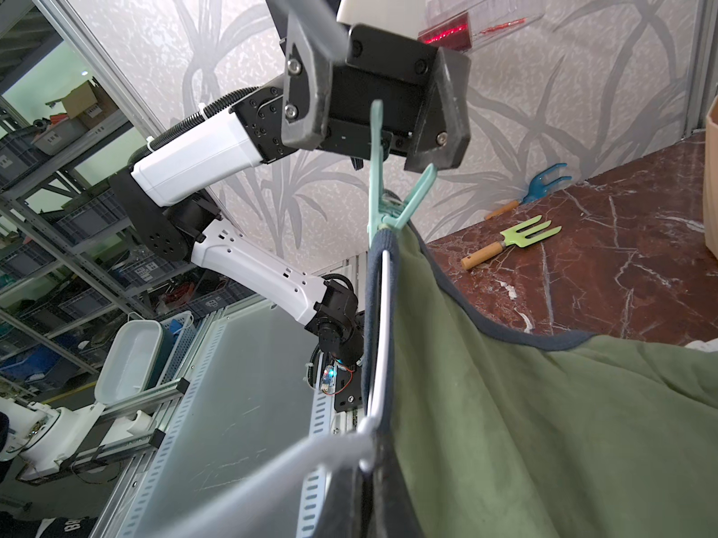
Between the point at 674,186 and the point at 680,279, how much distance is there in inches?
8.49

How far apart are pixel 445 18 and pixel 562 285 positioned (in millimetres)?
478

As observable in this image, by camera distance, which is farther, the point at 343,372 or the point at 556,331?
the point at 343,372

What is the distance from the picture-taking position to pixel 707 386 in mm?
230

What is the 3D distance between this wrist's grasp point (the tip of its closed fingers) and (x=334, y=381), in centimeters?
47.0

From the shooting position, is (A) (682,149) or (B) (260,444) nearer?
(B) (260,444)

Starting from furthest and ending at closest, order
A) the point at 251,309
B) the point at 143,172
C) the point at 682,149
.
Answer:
the point at 251,309 > the point at 682,149 > the point at 143,172

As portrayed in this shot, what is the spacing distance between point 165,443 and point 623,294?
0.874m

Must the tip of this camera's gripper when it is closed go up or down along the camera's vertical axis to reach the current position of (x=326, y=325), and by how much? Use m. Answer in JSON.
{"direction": "down", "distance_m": 0.031}

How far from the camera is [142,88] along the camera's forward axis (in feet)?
2.008

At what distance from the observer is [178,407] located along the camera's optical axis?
71.1 centimetres

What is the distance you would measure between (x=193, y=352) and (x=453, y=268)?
738mm

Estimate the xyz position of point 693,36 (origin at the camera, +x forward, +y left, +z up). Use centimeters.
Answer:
(54.4, -61.3, 39.7)

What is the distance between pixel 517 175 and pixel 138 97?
825 millimetres

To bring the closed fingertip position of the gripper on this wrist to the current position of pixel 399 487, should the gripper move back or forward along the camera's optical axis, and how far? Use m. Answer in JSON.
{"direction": "back", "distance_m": 0.026}

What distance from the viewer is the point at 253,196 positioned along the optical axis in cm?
73.8

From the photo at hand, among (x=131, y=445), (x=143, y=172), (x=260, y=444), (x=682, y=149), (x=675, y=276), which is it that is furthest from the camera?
(x=131, y=445)

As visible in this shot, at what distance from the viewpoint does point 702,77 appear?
55.9 centimetres

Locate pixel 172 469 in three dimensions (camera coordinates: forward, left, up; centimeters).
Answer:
(58.0, 35.4, -35.7)

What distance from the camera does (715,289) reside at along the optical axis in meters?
0.378

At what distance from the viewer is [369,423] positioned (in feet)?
0.292

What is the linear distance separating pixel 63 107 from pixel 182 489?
210.6cm

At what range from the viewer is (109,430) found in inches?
30.29

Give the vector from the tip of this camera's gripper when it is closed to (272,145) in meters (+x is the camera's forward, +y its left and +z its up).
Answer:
(0.201, 0.087, 0.163)

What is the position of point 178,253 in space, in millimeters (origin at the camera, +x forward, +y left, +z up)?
(405, 238, 19)

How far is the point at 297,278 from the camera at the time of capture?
0.465 metres

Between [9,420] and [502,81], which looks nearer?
[502,81]
